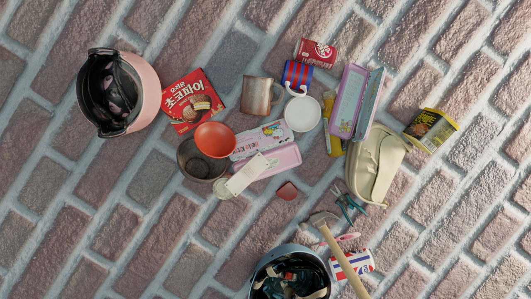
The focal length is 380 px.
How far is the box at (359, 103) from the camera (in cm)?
103.2
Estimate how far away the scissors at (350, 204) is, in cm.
115.4
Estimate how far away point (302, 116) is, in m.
1.054
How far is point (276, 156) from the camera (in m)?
1.073
